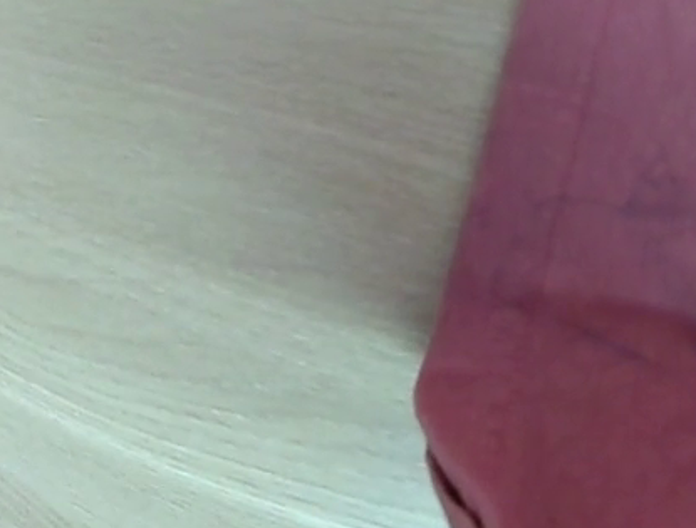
Q1. What depth does the camera see the spot at pixel (x=146, y=337) at?
A1. Around 19.2 cm

Q2. how far away is the spot at pixel (x=393, y=161) from the camera in this shot
A2. Around 16.3 cm

Q3. Camera distance of the spot at pixel (x=27, y=458)?
A3. Around 21.6 cm

Q4. The spot at pixel (x=299, y=188) and the spot at pixel (x=27, y=458): distance?
A4. Around 14.0 cm

Q5. What's the extra depth of the spot at pixel (x=133, y=505) beyond the spot at pixel (x=299, y=188)?
A5. Around 2.9 cm

Q6. Between the spot at pixel (x=353, y=223) and the spot at pixel (x=69, y=270), which is nearer the lens?
A6. The spot at pixel (x=353, y=223)

